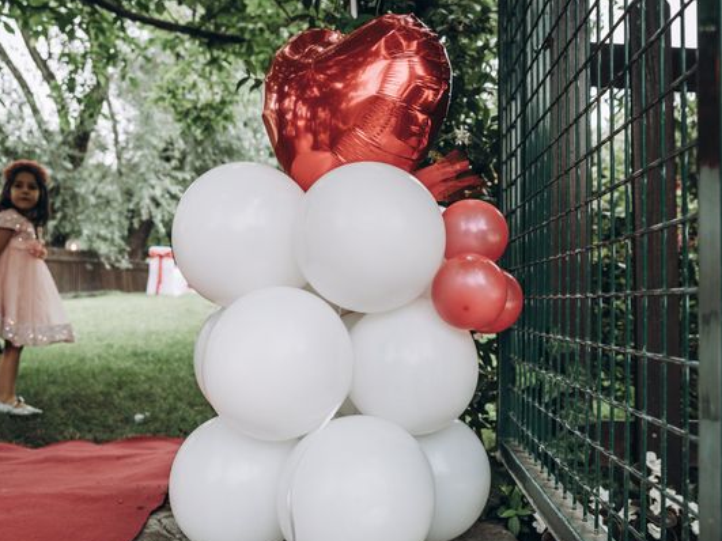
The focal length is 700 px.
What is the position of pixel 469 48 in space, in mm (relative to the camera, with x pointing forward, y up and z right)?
(2683, 848, 415)

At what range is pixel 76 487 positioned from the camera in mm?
2525

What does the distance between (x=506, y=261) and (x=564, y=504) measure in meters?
0.92

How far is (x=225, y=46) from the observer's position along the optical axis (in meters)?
5.59

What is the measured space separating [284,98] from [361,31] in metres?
0.27

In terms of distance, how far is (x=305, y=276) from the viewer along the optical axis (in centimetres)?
174

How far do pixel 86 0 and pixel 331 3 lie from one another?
8.66 ft

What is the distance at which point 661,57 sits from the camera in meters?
1.26

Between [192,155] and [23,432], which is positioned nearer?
[23,432]

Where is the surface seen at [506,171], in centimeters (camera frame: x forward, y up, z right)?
(243, 34, 50)

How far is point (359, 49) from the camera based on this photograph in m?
1.85

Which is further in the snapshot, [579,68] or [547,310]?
[547,310]

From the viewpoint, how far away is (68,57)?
19.8 feet

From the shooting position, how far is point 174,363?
6.74 metres

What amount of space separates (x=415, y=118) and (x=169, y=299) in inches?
582

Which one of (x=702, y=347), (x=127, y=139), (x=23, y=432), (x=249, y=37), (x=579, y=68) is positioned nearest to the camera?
(x=702, y=347)

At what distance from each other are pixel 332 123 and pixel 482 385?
3.68 ft

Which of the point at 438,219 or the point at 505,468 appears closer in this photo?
the point at 438,219

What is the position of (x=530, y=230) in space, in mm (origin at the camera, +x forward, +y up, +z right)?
(2127, 122, 516)

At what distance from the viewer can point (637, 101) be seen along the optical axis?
2317 millimetres

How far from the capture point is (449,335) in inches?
68.2

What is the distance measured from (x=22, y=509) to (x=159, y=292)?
1733 centimetres

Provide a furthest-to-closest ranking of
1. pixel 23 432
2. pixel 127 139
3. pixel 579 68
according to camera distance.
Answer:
pixel 127 139 > pixel 23 432 > pixel 579 68
